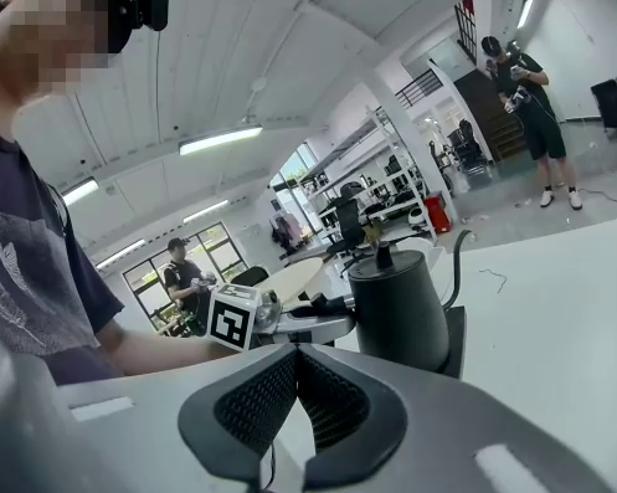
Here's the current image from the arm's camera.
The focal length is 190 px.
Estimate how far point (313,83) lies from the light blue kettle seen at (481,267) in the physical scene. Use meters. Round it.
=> not in frame
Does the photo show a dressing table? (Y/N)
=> N
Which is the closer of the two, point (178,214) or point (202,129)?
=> point (202,129)
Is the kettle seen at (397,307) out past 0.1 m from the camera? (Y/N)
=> Y
